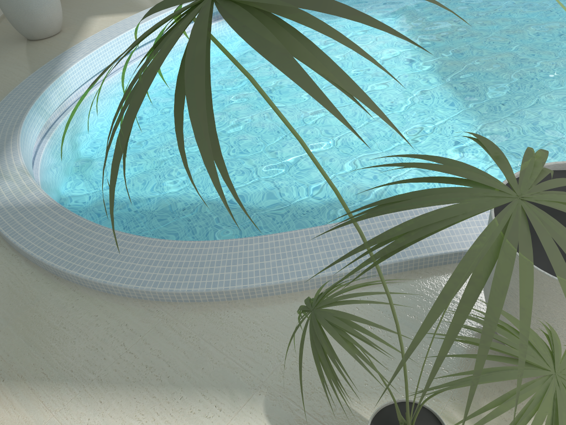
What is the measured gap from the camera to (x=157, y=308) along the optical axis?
7.84 ft

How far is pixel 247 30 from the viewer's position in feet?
1.77

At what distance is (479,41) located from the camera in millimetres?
4813

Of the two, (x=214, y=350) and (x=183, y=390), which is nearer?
(x=183, y=390)

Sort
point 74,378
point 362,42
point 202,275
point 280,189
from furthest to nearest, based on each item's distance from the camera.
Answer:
point 362,42 → point 280,189 → point 202,275 → point 74,378

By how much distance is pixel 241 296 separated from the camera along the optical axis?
7.72ft

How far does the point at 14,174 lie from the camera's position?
10.9 ft

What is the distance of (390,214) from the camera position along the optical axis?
2578 mm

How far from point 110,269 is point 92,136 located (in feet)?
7.12

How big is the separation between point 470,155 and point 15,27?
508 cm

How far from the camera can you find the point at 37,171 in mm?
3955

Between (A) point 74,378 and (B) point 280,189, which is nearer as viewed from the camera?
(A) point 74,378

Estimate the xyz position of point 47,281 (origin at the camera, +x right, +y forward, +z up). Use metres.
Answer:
(-1.26, 2.62, -0.37)

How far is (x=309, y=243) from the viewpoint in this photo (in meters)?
2.49

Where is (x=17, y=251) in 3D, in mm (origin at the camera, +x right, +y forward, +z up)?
(-1531, 2832, -225)

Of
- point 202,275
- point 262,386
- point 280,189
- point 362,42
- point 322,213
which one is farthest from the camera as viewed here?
point 362,42

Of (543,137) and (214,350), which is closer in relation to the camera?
(214,350)

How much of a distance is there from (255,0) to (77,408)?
2.00 m

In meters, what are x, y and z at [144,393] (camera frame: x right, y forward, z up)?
(-0.58, 2.05, -0.76)

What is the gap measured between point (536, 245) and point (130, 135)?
3.49 meters

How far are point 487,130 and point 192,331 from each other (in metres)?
2.66

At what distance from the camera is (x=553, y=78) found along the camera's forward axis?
4.10 metres

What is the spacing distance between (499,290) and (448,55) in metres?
4.57
